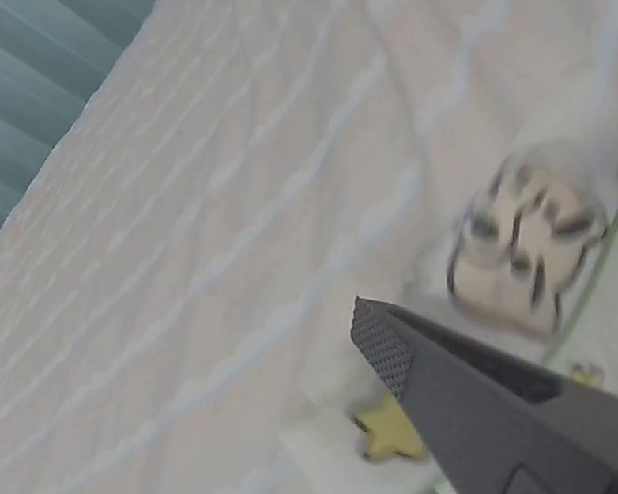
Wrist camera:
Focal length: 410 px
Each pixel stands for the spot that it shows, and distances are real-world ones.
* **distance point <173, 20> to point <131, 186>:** 35.5 centimeters
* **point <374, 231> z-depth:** 25.0 centimeters
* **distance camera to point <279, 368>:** 25.9 centimeters
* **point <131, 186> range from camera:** 47.9 centimeters
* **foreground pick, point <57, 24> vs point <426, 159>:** point <426, 159>
